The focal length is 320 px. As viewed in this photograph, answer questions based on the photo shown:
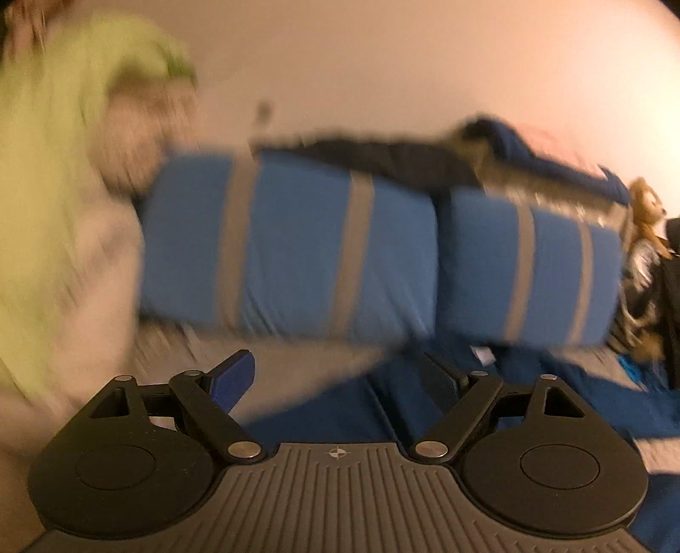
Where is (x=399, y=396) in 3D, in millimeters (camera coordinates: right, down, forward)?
(94, 170, 454)

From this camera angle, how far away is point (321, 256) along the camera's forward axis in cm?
52.3

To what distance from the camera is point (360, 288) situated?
543 millimetres

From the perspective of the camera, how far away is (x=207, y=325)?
517 mm

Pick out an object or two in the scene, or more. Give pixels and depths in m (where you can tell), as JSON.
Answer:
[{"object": "black garment", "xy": [383, 153], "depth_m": 0.592}, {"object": "dark blue cotton T-shirt", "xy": [567, 386]}]

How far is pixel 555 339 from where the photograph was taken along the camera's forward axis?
0.611 m

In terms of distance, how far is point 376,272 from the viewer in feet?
1.792

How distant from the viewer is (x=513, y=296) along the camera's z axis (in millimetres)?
581

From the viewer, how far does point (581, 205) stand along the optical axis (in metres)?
0.672

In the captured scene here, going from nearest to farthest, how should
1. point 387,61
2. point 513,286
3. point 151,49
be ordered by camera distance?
point 151,49, point 513,286, point 387,61

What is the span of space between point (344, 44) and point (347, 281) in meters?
0.661

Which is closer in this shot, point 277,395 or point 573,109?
point 277,395

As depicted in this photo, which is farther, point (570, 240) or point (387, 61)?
point (387, 61)

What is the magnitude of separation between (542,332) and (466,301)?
0.227 m

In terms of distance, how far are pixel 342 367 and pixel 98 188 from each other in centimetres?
52.6

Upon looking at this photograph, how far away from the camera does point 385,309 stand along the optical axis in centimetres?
55.8

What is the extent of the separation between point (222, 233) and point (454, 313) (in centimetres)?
45.4

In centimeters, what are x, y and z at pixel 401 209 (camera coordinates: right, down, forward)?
(11.7, -13.9, 55.9)
